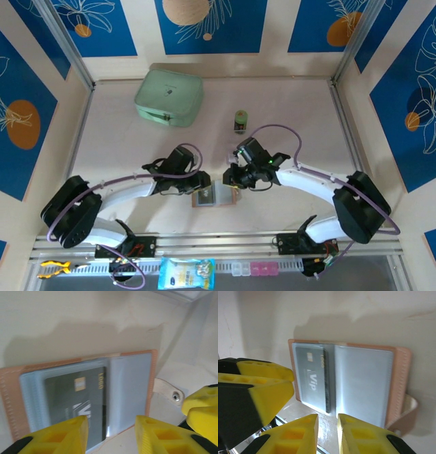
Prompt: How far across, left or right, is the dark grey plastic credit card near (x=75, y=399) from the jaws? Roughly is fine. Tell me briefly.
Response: 30 millimeters left, roughly.

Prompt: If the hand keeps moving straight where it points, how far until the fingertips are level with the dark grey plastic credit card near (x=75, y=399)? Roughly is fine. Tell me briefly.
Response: 20 millimeters along the approach axis.

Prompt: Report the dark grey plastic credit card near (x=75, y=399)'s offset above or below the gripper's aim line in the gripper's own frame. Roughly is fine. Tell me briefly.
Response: 4 millimeters up in the tool frame.

